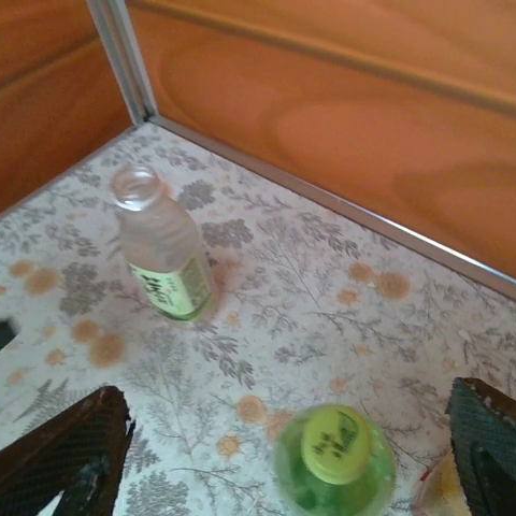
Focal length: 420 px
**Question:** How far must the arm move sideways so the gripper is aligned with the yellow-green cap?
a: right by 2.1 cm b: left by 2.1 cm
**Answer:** a

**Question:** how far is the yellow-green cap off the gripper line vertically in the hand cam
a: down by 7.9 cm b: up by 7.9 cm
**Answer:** a

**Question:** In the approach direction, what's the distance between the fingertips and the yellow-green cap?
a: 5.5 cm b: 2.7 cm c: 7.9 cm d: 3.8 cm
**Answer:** a

